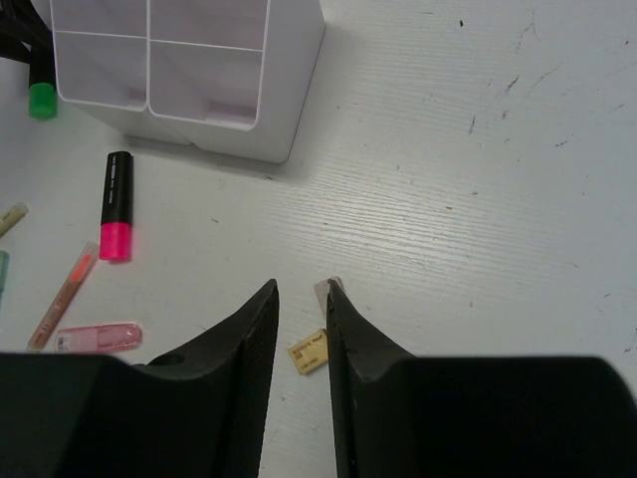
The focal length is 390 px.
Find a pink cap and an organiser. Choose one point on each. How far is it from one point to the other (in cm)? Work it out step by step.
Pink cap: pixel (115, 238), depth ≈ 35.4 cm
Organiser: pixel (209, 74), depth ≈ 30.5 cm
Difference in the image plane ≈ 16.2 cm
Depth difference = 35.4 - 30.5 = 4.9 cm
Total distance = sqrt(difference in the image plane^2 + depth difference^2) = sqrt(16.2^2 + 4.9^2) = 16.9 cm
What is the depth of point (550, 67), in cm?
29.7
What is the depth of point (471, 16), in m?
0.319
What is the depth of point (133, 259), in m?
0.362
